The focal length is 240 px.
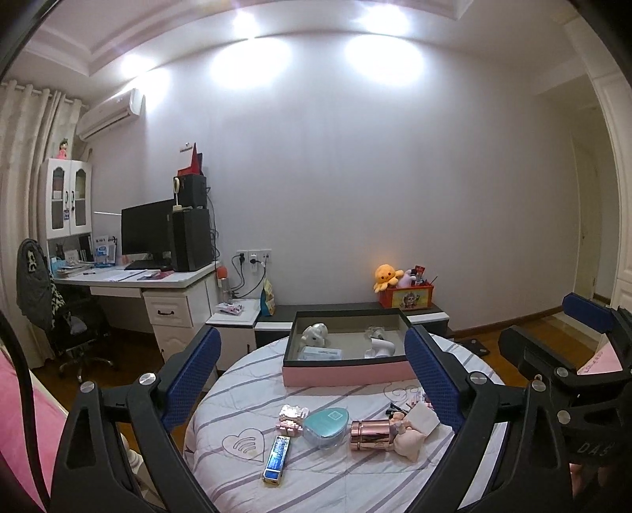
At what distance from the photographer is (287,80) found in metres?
1.386

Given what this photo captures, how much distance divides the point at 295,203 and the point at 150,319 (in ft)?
3.714

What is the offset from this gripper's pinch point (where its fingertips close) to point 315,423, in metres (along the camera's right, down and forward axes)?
(0.007, 0.185, 0.144)

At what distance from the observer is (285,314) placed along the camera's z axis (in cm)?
148.5

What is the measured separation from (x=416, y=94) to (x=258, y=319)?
1.938 meters

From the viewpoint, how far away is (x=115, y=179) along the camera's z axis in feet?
4.973

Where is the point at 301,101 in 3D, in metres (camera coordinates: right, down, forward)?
(-0.060, -1.089, 1.415)

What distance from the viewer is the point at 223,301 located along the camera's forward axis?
1526mm

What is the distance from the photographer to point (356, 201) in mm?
1524

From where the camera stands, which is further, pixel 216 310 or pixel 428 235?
pixel 428 235

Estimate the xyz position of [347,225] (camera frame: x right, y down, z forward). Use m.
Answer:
(0.234, -0.224, 1.551)

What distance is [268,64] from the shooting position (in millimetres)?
1360

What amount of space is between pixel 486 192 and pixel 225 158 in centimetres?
196.1

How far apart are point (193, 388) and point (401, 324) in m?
0.572

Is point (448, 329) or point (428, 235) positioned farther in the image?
point (428, 235)

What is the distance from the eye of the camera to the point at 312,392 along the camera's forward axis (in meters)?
0.384

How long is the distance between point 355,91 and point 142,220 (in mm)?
1761

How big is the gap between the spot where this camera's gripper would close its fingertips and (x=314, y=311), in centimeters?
49.4

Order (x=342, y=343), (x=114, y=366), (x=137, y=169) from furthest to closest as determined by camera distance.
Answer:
(x=137, y=169) → (x=114, y=366) → (x=342, y=343)

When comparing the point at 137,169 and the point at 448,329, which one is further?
the point at 137,169

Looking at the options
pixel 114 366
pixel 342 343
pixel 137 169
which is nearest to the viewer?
pixel 342 343

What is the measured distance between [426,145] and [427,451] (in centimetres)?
175.4

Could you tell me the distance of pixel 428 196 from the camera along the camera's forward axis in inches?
59.28

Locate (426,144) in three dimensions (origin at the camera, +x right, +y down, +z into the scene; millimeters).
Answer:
(824, -824, 1445)

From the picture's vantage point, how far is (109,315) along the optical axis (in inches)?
69.74

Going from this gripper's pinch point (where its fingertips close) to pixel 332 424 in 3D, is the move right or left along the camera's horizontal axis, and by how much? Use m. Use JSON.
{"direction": "right", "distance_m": 0.029}

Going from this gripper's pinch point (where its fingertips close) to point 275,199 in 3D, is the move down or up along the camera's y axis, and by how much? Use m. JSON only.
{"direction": "up", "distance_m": 0.427}
